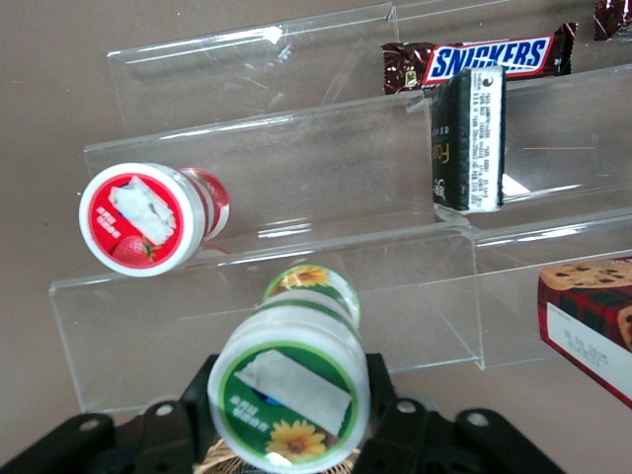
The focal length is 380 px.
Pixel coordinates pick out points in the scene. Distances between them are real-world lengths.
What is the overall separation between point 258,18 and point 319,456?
0.331 m

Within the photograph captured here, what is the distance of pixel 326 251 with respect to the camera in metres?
0.206

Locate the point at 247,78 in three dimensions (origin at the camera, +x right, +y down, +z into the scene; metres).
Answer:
(-0.064, -0.139, 0.330)

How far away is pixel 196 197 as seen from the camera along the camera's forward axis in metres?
0.186

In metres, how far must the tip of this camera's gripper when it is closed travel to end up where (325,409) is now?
0.038

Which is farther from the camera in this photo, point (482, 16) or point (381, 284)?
point (482, 16)

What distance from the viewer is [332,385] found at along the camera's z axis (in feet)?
0.387

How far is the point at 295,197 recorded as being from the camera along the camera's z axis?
0.344 metres

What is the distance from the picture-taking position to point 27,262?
1.169 feet

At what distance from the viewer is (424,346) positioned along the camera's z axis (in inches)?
8.27

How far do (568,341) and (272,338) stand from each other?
0.474ft

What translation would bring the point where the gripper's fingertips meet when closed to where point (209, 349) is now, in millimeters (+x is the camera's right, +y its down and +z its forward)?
(-53, 10, 59)

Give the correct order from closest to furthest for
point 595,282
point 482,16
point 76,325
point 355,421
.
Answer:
point 355,421 < point 595,282 < point 76,325 < point 482,16

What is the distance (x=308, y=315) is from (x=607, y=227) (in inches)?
6.97

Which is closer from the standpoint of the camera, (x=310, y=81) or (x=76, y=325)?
(x=76, y=325)

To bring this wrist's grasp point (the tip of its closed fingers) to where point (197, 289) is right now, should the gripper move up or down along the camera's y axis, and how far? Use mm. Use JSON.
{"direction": "up", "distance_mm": 24}

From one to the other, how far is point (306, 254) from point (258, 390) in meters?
0.097

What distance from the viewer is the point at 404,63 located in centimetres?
28.9

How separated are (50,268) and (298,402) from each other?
0.345 m

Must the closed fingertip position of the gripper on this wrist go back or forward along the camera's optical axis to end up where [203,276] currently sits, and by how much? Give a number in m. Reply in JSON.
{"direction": "forward", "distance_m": 0.056}

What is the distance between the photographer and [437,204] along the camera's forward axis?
0.244 meters

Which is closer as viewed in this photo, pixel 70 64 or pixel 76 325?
pixel 76 325

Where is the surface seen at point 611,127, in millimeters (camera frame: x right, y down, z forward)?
(256, -96, 331)

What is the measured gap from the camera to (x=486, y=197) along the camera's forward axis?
0.204 meters

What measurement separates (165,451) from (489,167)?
19.0 cm

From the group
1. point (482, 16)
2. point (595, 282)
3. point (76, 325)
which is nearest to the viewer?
point (595, 282)

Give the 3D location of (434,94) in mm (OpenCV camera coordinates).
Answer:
(71, -90, 237)
